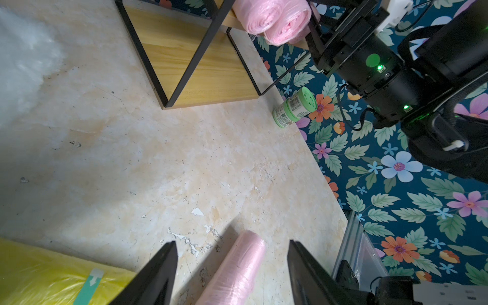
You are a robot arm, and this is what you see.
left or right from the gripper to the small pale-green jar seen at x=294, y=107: right
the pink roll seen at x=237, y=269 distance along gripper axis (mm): 78
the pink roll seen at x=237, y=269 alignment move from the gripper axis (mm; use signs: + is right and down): 2, 148
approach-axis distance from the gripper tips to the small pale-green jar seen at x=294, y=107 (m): 0.404
